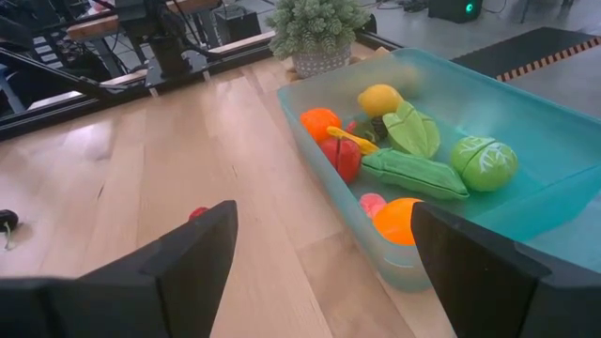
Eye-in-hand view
Question: Say the move that gets the fingers lined up with the lemon at column 380, row 98. Measure in centimeters.
Answer: 8.6cm right; 0.5cm up

Question: Is the green pod at column 413, row 176 left or right of the gripper, and by how much in centimeters?
Answer: 9.1cm right

Question: How far past the fingertips, in the pointing direction, is the green pod at column 413, row 176 in centimeters?
Answer: 15.5cm

Question: How much approach distance remains between the fingertips and the lemon at column 380, row 98 in centimeters?
Answer: 27.1cm

